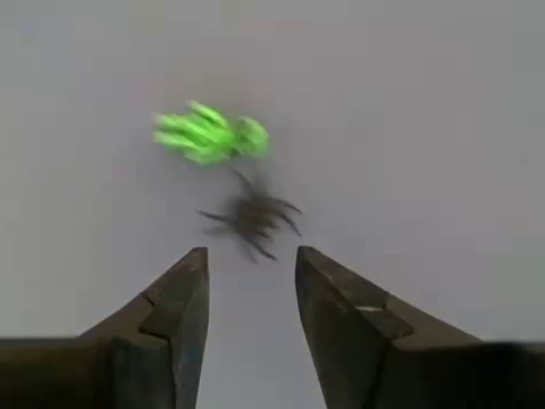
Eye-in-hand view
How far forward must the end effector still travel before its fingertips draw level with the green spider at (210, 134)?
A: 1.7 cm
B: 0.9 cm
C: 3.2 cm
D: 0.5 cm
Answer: C: 3.2 cm
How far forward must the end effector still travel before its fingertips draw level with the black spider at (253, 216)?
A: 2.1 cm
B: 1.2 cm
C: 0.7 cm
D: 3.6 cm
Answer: D: 3.6 cm
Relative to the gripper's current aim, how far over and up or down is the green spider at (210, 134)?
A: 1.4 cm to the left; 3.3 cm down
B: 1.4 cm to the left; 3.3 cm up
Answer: B: 1.4 cm to the left; 3.3 cm up
